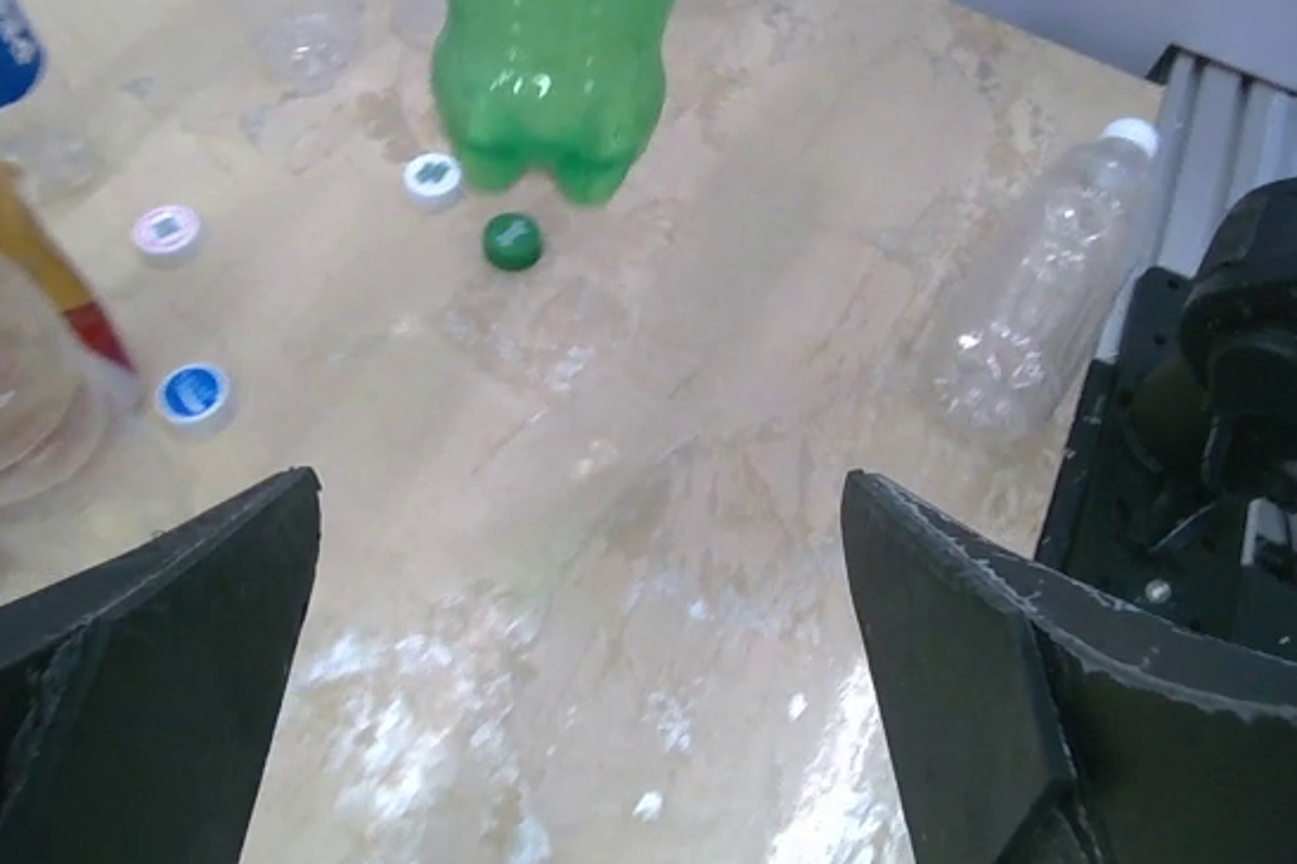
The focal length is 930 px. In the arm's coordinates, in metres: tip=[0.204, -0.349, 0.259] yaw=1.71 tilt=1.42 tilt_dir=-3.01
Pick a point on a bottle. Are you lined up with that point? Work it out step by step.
Bottle: pixel (1009, 337)
Where the gripper would land if lowered vertically: (567, 751)
Error right in the picture ~ 0.187 m
Error up in the picture ~ 0.159 m
Picture right, in the arm's axes = (cos(yaw), sin(yaw)) = (cos(1.71), sin(1.71)) = (-0.139, 0.990)
Picture up, in the arm's axes = (-sin(yaw), cos(yaw)) = (-0.990, -0.139)
Move = error right * picture right + error up * picture up = 0.187 * (-0.139, 0.990) + 0.159 * (-0.990, -0.139) = (-0.183, 0.163) m
Goal = tip + move = (0.204, -0.349) + (-0.183, 0.163) = (0.021, -0.186) m
Distance to move = sqrt((-0.183)**2 + 0.163**2) = 0.245 m
Lined up (within 0.02 m)? 0.245 >= 0.02, so no
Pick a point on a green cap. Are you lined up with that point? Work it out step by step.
Green cap: pixel (510, 237)
Where the gripper would land if lowered vertically: (567, 751)
Error right in the picture ~ -0.036 m
Error up in the picture ~ 0.233 m
Picture right, in the arm's axes = (cos(yaw), sin(yaw)) = (cos(1.71), sin(1.71)) = (-0.139, 0.990)
Picture up, in the arm's axes = (-sin(yaw), cos(yaw)) = (-0.990, -0.139)
Move = error right * picture right + error up * picture up = -0.036 * (-0.139, 0.990) + 0.233 * (-0.990, -0.139) = (-0.226, -0.068) m
Goal = tip + move = (0.204, -0.349) + (-0.226, -0.068) = (-0.022, -0.417) m
Distance to move = sqrt((-0.226)**2 + (-0.068)**2) = 0.236 m
Lined up (within 0.02 m)? 0.236 >= 0.02, so no
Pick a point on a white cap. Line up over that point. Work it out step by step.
White cap: pixel (431, 178)
Where the gripper would land if lowered vertically: (567, 751)
Error right in the picture ~ -0.079 m
Error up in the picture ~ 0.271 m
Picture right, in the arm's axes = (cos(yaw), sin(yaw)) = (cos(1.71), sin(1.71)) = (-0.139, 0.990)
Picture up, in the arm's axes = (-sin(yaw), cos(yaw)) = (-0.990, -0.139)
Move = error right * picture right + error up * picture up = -0.079 * (-0.139, 0.990) + 0.271 * (-0.990, -0.139) = (-0.257, -0.116) m
Goal = tip + move = (0.204, -0.349) + (-0.257, -0.116) = (-0.053, -0.465) m
Distance to move = sqrt((-0.257)**2 + (-0.116)**2) = 0.282 m
Lined up already (within 0.02 m)? 0.282 >= 0.02, so no
